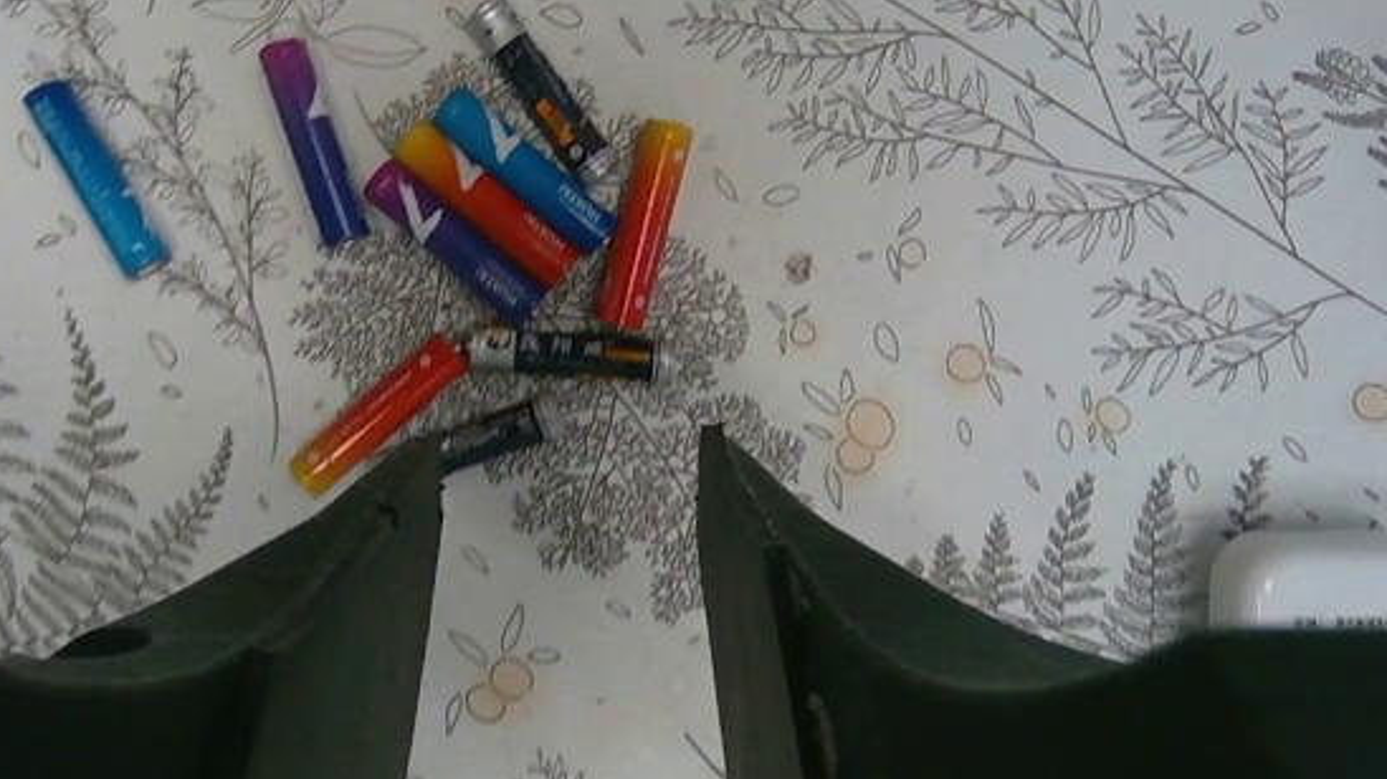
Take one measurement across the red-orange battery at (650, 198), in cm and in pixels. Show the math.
Actual size ≈ 4.3 cm
Endpoints: (618, 327), (670, 121)
Apparent size = √((670 − 618)² + (327 − 121)²) = 212 px
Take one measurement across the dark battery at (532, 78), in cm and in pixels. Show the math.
Actual size ≈ 4.3 cm
Endpoints: (480, 5), (603, 178)
Apparent size = √((603 − 480)² + (178 − 5)²) = 212 px
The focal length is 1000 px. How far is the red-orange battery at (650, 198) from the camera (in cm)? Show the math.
Distance from the camera = focal length × actual size ÷ apparent size = 1000 × 4.3 ÷ 212 = 20.3 cm
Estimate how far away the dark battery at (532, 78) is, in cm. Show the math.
Distance from the camera = focal length × actual size ÷ apparent size = 1000 × 4.3 ÷ 212 = 20.3 cm
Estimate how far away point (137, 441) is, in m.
0.216
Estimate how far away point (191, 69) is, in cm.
21.1
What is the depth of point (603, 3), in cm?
20.8
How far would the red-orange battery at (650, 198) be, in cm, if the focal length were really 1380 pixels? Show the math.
Distance from the camera = focal length × actual size ÷ apparent size = 1380 × 4.3 ÷ 212 = 28.0 cm
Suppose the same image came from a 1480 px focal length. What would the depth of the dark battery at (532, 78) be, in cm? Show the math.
Distance from the camera = focal length × actual size ÷ apparent size = 1480 × 4.3 ÷ 212 = 30.0 cm
